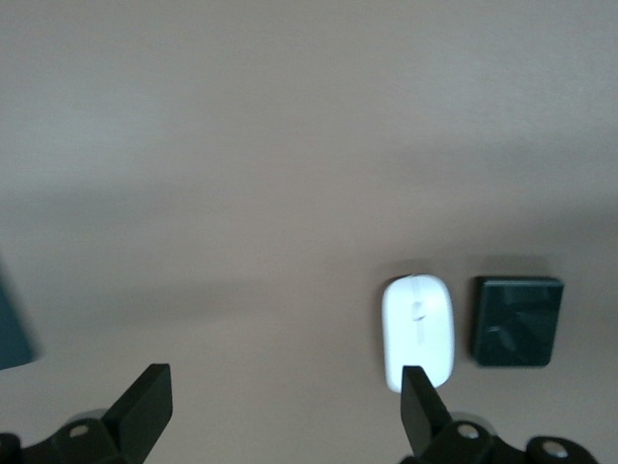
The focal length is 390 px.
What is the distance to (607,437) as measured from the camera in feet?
1.262

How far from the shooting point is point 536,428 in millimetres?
381

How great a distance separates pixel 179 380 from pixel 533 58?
0.410 metres

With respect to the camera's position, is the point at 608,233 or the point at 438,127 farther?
the point at 608,233

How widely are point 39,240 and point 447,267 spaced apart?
353mm

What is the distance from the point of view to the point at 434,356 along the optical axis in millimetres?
338

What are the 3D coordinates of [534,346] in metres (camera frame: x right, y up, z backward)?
(0.206, -0.105, -0.352)

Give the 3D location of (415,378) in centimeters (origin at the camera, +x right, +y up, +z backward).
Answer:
(3.7, -5.2, -13.7)

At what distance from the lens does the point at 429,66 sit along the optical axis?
310 millimetres

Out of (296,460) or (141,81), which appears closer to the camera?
(141,81)

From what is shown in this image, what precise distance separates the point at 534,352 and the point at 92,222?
1.338 ft

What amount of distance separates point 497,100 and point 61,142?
0.354m

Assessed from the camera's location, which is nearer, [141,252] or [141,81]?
[141,81]

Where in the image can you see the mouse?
[418, 330]

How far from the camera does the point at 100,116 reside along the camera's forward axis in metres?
0.312

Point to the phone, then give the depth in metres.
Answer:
(517,321), 0.346 metres

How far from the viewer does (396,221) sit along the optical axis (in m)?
0.336

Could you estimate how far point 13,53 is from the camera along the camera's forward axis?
0.989ft

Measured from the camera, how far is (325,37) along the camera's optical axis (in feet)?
0.997
